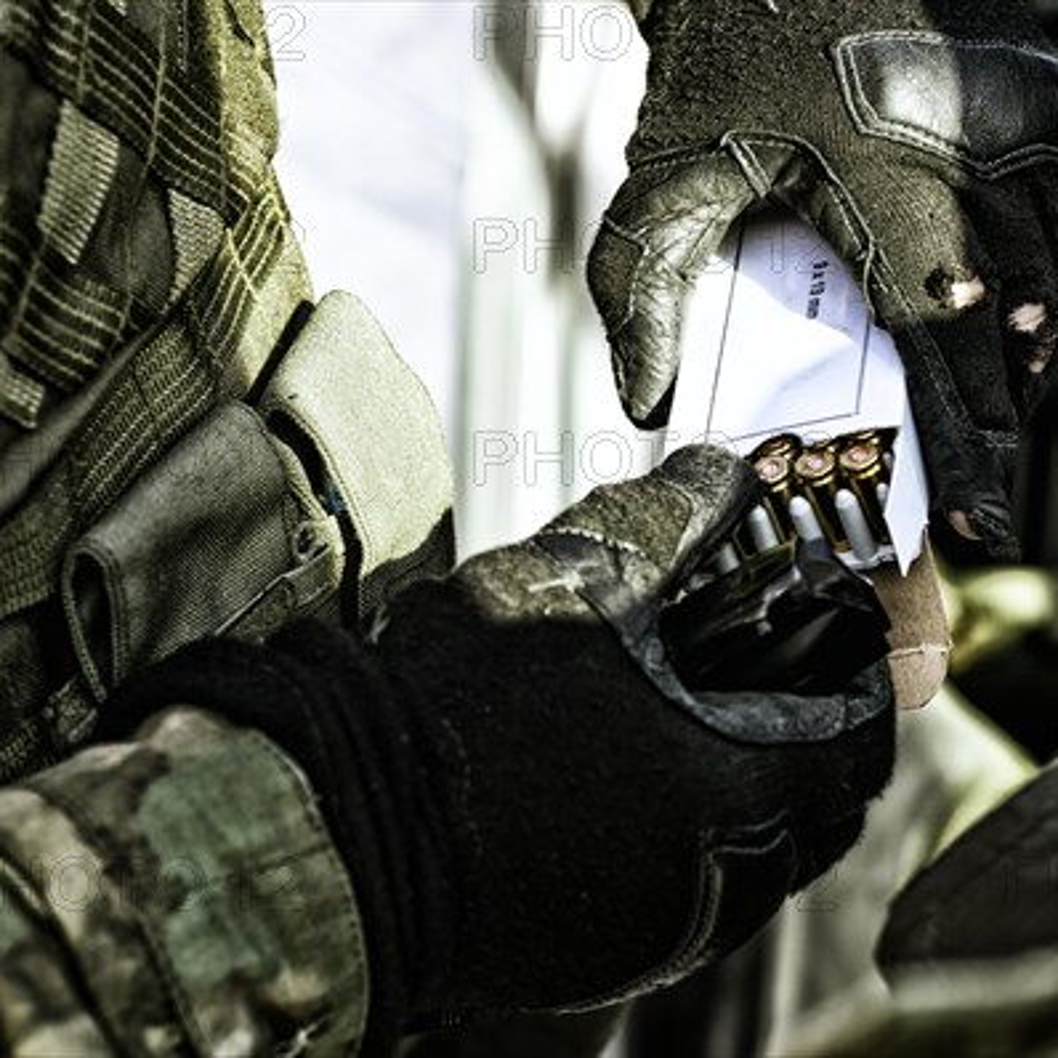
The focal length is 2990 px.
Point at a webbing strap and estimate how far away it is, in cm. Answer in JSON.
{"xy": [78, 182], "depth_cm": 71.3}
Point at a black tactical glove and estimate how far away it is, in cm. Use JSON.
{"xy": [551, 761], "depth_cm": 68.1}
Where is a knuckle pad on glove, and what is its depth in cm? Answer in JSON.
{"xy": [966, 99], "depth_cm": 83.7}
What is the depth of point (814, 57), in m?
0.847
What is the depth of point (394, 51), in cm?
105.3
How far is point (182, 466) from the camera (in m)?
0.764
